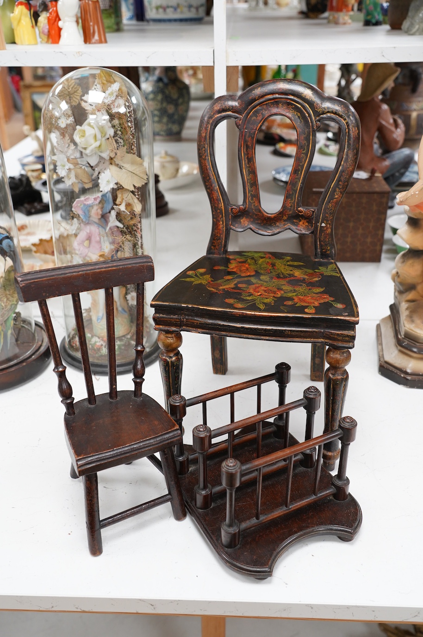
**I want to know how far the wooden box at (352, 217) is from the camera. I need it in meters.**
1.536

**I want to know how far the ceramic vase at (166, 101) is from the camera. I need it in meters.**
2.069

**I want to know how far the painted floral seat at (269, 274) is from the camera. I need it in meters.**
1.148

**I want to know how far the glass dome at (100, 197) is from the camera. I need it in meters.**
1.237

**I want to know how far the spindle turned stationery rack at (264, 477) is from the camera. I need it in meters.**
1.088

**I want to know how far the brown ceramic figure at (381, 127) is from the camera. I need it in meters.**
1.720

